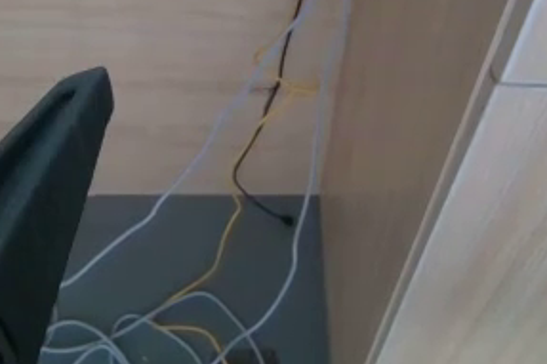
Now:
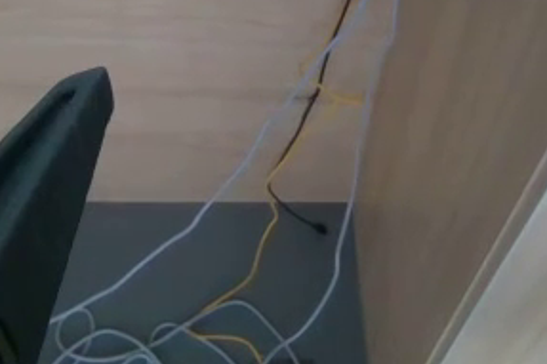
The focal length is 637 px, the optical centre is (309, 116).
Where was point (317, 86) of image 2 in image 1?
[277, 78]
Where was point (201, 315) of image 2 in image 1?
[164, 306]
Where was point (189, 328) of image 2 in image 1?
[152, 319]
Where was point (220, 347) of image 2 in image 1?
[181, 338]
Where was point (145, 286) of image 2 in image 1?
[110, 277]
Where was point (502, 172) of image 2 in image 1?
[426, 156]
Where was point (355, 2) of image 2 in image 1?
out of view
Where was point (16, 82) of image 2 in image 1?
out of view
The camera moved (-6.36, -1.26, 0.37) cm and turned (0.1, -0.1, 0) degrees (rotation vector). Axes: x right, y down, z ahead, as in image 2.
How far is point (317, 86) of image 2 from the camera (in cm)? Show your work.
Match in image 1: (277, 78)
Lens distortion: small
Without the rotation = (277, 78) rotated by (-0.1, 0.1, 0) degrees = (278, 79)
Shift in x = 278 - 317 = -39 px
Pixels from centre = 278 - 309 = -31 px
Depth = (focal length * move right - pixels from centre * move ahead) / shift = (637 * (-6.36) - (-31) * 0.37) / (-39) = (-4051.32 - (-11.47)) / (-39) = -4039.85 / (-39) = 103.6 cm
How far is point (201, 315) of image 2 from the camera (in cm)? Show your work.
Match in image 1: (164, 306)
Lens distortion: small
Without the rotation = (164, 306) rotated by (-0.1, 0.1, 0) degrees = (165, 307)
Shift in x = 165 - 201 = -36 px
Pixels from centre = 165 - 309 = -144 px
Depth = (focal length * move right - pixels from centre * move ahead) / shift = (637 * (-6.36) - (-144) * 0.37) / (-36) = (-4051.32 - (-53.28)) / (-36) = -3998.04 / (-36) = 111.1 cm
